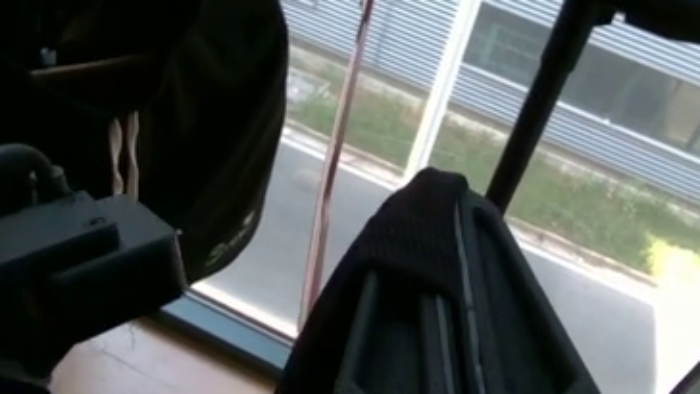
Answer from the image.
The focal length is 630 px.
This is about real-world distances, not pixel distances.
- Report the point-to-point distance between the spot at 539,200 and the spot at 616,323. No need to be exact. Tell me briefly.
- Roughly 0.31 m.
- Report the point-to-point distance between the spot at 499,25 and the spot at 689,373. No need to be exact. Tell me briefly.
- Roughly 0.73 m.
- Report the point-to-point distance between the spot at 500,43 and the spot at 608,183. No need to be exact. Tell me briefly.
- Roughly 0.30 m.
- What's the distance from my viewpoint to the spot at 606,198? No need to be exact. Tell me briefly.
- Estimated at 1.03 m.
